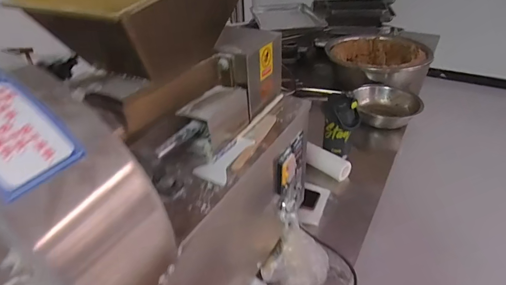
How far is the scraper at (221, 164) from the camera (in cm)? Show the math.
Edges: (200, 178), (255, 140)
Real size ~ 11.5 cm
Size in pixels = sqrt((255 - 200)**2 + (178 - 140)**2) = 67 px
Focal length ~ 340 px
Distance = focal length * real size / size in pixels = 340 * 11.5 / 67 = 58.4 cm
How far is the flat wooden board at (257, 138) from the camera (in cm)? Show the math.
Edges: (275, 115), (230, 169)
Real size ~ 13.2 cm
Size in pixels = sqrt((275 - 230)**2 + (169 - 115)**2) = 70 px
Distance = focal length * real size / size in pixels = 340 * 13.2 / 70 = 64.1 cm
